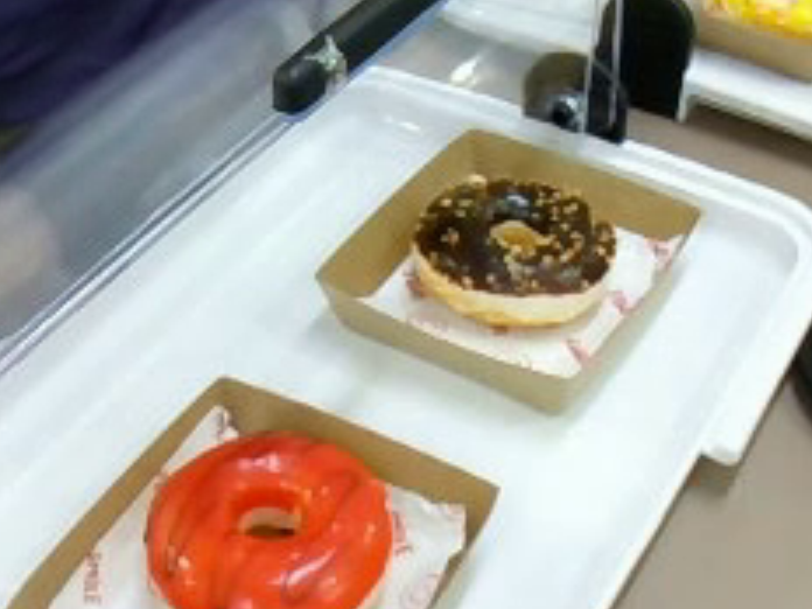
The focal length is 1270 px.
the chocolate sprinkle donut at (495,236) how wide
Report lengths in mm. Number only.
92
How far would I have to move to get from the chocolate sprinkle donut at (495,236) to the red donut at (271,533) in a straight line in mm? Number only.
195
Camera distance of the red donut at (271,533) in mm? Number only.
468
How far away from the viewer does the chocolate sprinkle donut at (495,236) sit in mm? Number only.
578
